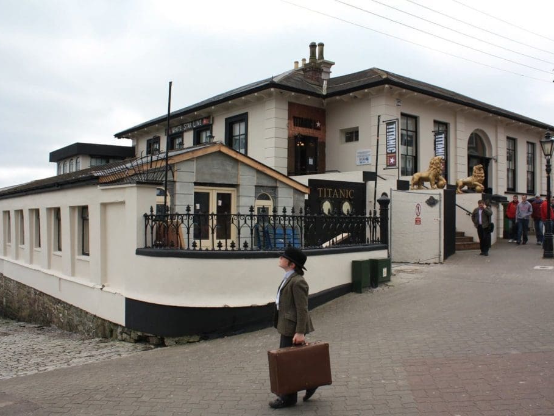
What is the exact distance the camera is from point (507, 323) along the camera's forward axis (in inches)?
297

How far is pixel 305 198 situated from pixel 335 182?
1.14m

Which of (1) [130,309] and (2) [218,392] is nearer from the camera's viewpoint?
(2) [218,392]

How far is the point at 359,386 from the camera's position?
5483 millimetres

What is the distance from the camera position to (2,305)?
18232 millimetres

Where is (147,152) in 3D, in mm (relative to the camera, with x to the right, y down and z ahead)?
(-7995, -3400, 30240)

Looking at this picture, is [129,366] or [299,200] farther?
[299,200]

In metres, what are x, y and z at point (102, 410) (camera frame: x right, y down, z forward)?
(-1.92, 2.22, 5.41)

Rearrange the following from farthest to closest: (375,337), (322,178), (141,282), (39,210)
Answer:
(322,178), (39,210), (141,282), (375,337)

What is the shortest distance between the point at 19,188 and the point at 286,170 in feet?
31.7

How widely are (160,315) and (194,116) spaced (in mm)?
17220

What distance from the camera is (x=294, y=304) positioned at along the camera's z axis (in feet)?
17.0

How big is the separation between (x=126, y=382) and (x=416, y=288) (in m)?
6.52

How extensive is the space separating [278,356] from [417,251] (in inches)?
410

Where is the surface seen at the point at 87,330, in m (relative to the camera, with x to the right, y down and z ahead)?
(-4.20, 2.71, 10.90)

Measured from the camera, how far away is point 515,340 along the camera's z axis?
22.0 feet

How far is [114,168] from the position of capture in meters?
12.4

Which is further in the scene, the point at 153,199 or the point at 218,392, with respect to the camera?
the point at 153,199

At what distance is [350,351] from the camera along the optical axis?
22.3 ft

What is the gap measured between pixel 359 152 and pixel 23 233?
42.0ft

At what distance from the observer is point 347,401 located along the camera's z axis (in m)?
5.11

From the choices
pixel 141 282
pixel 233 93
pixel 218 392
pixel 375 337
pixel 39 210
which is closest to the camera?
pixel 218 392

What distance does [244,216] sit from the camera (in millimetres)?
8411
